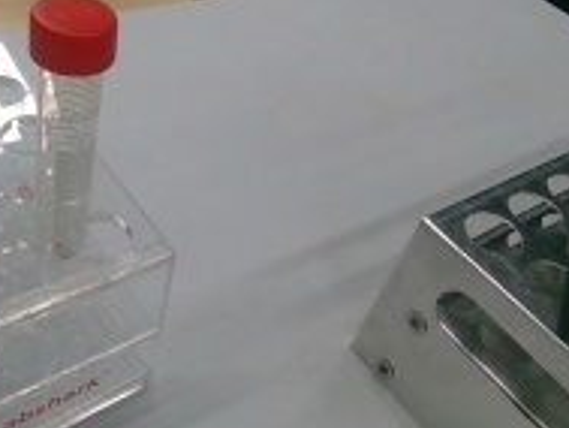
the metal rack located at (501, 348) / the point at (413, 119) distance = 8 in
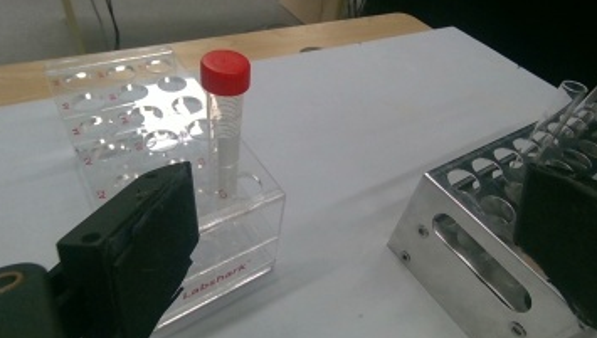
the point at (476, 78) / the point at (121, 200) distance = 19 in
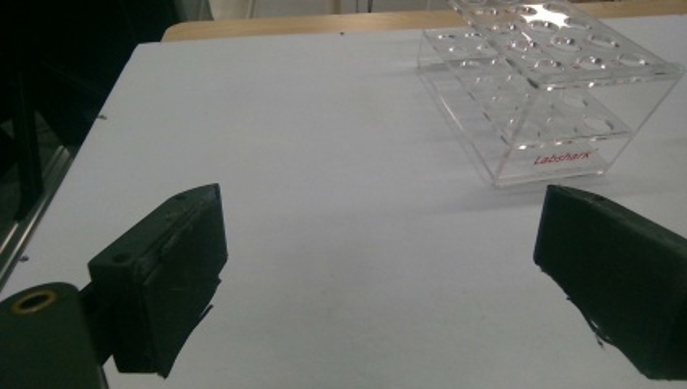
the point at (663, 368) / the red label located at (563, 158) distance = 7 in
